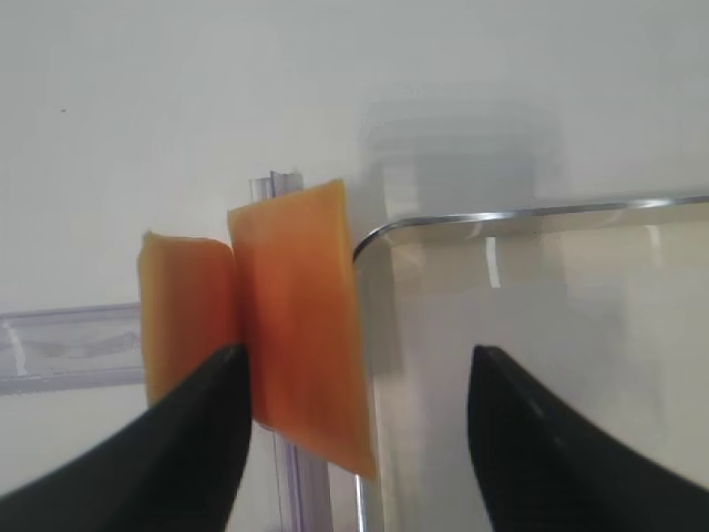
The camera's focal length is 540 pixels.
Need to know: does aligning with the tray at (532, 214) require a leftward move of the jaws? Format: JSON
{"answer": false}
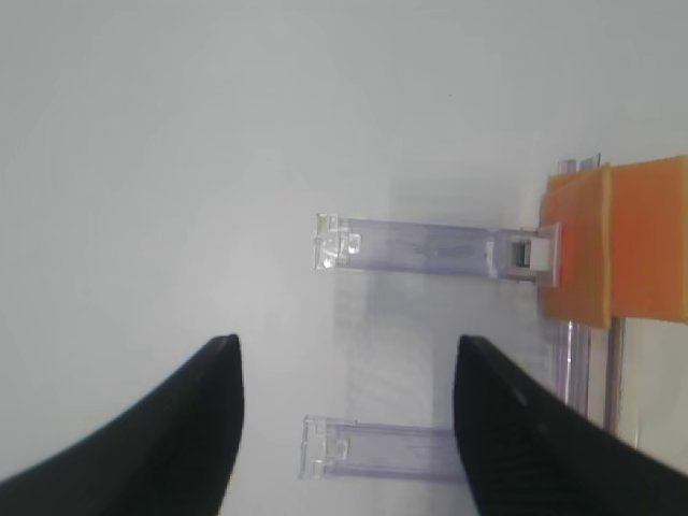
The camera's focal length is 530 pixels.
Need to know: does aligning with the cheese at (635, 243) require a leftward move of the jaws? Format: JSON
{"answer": false}
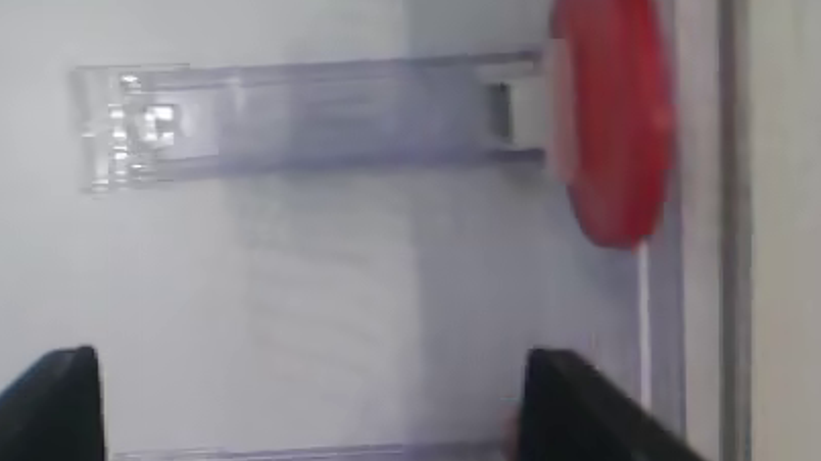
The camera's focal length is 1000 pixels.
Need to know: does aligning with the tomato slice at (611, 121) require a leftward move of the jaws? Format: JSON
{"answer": false}
